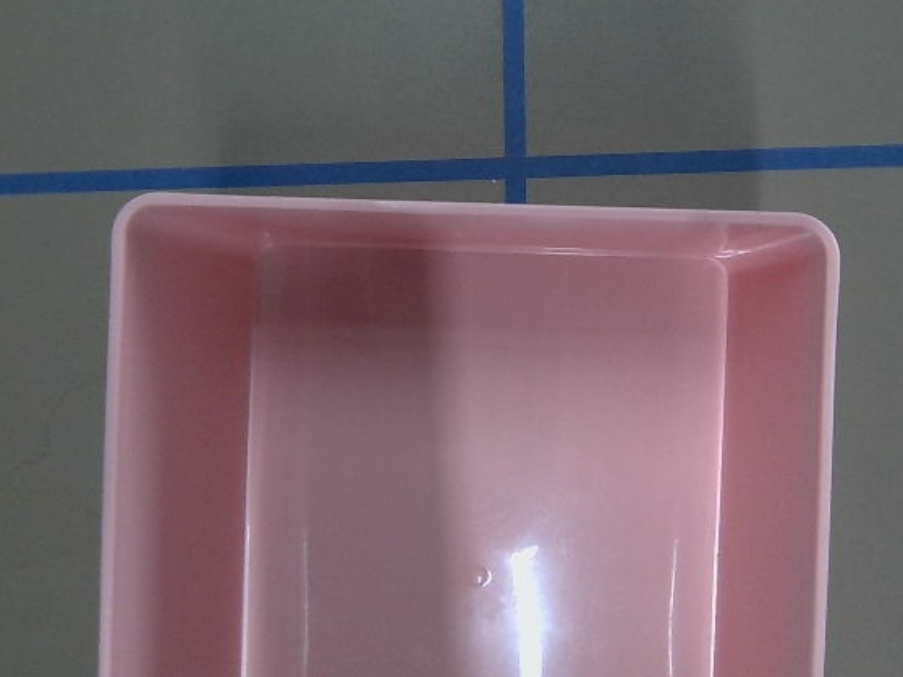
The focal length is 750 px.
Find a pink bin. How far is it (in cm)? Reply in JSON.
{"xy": [429, 441], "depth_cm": 35.3}
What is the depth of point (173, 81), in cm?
36.0
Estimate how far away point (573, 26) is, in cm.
35.2
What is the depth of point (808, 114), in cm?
34.7
